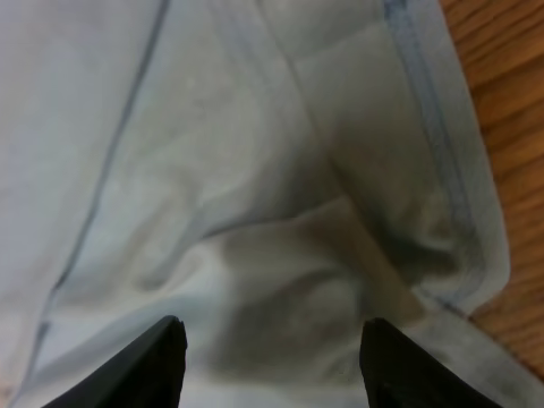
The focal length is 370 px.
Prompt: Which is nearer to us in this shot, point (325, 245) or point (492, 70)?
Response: That's point (492, 70).

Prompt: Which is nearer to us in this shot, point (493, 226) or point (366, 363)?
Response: That's point (366, 363).

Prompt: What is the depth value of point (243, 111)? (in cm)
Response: Somewhere near 12.6 centimetres.

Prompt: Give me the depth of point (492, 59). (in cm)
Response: The depth is 10.7 centimetres.

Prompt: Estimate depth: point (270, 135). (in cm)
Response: Estimated at 12.6 centimetres.

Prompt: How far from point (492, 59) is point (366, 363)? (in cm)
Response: Around 9.4 centimetres, point to point.

